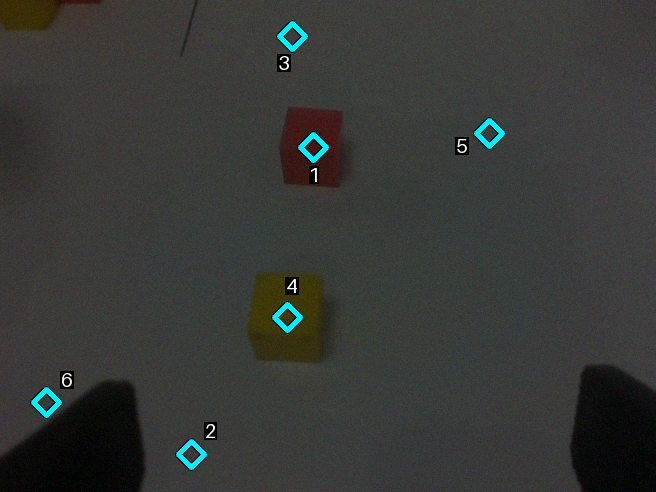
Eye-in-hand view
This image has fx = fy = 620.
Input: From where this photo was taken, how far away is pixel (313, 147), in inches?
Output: 17.2 in.
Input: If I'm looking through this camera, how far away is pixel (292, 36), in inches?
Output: 22.7 in.
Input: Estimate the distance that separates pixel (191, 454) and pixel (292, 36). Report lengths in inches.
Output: 15.1 in.
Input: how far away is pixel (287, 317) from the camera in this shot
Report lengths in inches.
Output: 14.2 in.
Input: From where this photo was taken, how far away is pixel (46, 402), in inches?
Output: 14.8 in.
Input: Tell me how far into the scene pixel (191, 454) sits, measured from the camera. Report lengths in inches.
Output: 14.0 in.
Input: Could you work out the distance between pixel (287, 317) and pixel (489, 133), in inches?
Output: 9.7 in.
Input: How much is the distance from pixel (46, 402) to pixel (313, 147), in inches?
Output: 9.2 in.
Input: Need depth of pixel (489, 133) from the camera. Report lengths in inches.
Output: 19.8 in.
